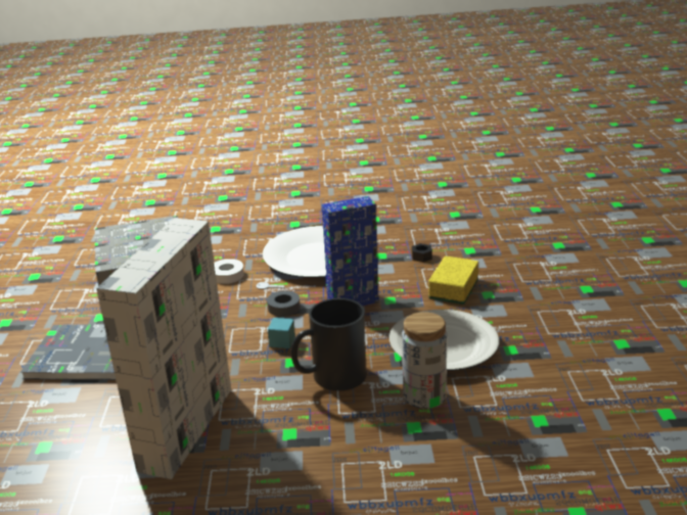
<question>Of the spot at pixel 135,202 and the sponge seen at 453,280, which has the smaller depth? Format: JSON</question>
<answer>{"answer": "sponge seen at 453,280"}</answer>
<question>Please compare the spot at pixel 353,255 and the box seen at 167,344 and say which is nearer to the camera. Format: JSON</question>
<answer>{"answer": "box seen at 167,344"}</answer>
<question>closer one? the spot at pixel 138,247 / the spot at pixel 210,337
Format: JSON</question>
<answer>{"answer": "spot at pixel 210,337"}</answer>
